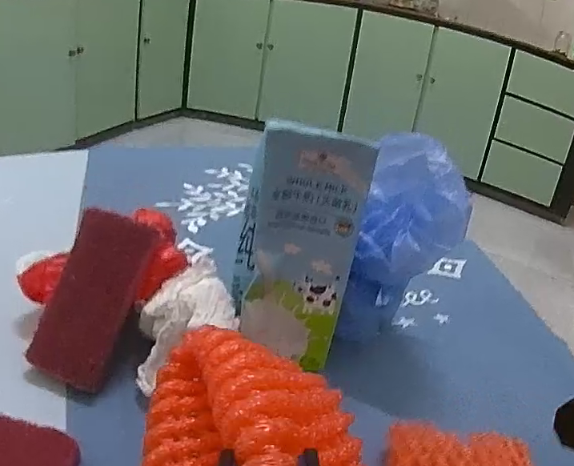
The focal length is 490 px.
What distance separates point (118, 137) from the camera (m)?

Approximately 2.289 m.

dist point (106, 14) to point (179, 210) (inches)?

roughly 77.9 in

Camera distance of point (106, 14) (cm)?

The camera is 195.5 cm from point (106, 14).

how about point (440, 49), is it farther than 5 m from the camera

no

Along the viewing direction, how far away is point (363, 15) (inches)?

86.2 in or so.

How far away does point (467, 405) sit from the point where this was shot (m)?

It's about 0.233 m away.

